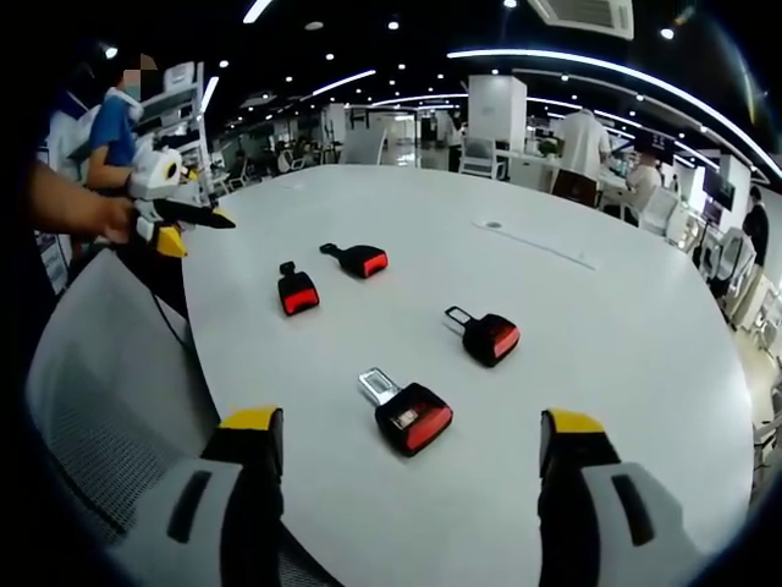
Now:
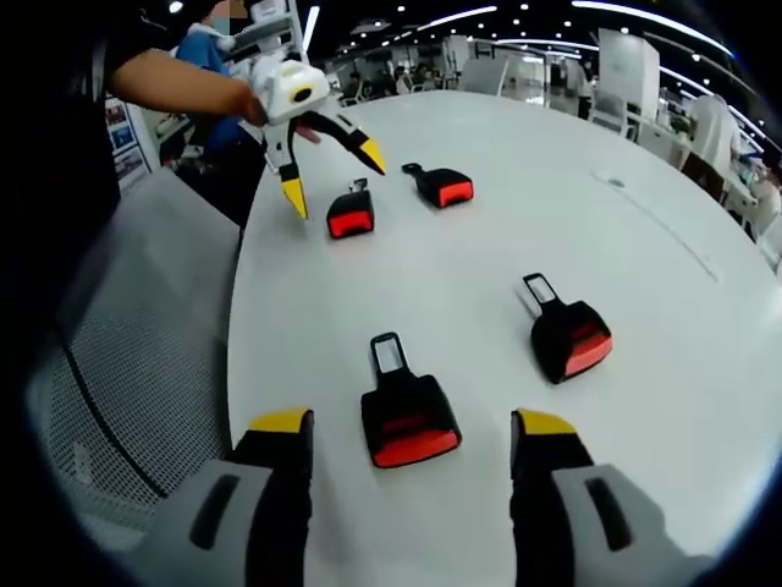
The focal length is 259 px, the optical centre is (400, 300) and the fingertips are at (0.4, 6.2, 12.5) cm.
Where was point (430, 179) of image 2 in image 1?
[350, 255]
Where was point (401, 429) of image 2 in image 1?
[412, 418]
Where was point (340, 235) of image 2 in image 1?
[292, 312]
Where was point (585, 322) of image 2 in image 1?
[495, 323]
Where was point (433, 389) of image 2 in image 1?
[421, 389]
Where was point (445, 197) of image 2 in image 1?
[368, 268]
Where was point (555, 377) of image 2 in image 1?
[489, 362]
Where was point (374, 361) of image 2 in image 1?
[366, 389]
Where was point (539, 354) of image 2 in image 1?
[471, 352]
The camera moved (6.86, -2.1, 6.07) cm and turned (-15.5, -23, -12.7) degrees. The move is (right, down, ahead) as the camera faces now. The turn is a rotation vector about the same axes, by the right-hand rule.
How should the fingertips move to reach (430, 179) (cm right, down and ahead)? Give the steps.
In image 1: (350, 255)
Lens distortion: small
Corrected for the turn = (350, 255) rotated by (15.5, 23, 12.7) degrees = (477, 177)
Parallax in x = 477 - 430 = 47 px
Pixels from centre = 477 - 400 = 77 px
Depth = (focal length * move right - pixels from centre * move ahead) / parallax = (259 * 6.86 - 77 * 6.07) / 47 = (1776.74 - 467.39) / 47 = 1309.35 / 47 = 27.9 cm
Right of the camera: about 3.5 cm
Down from the camera: about -14.3 cm
Offset = (right, down, depth) - fingertips = (3.5, -14.3, 27.9) - (0.4, 6.2, 12.5) = (3.1, -20.5, 15.4) cm
Is that point where the fingertips would close? no
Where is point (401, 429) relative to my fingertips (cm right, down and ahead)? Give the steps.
In image 1: (412, 418)
Lens distortion: small
Corrected for the turn = (412, 418) rotated by (15.5, 23, 12.7) degrees = (498, 358)
Parallax in x = 498 - 401 = 97 px
Pixels from centre = 498 - 400 = 98 px
Depth = (focal length * move right - pixels from centre * move ahead) / parallax = (259 * 6.86 - 98 * 6.07) / 97 = (1776.74 - 594.86) / 97 = 1181.88 / 97 = 12.2 cm
Right of the camera: about 0.0 cm
Down from the camera: about 6.6 cm
Offset = (right, down, depth) - fingertips = (0.0, 6.6, 12.2) - (0.4, 6.2, 12.5) = (-0.4, 0.4, -0.3) cm
Is that point where the fingertips would close? yes
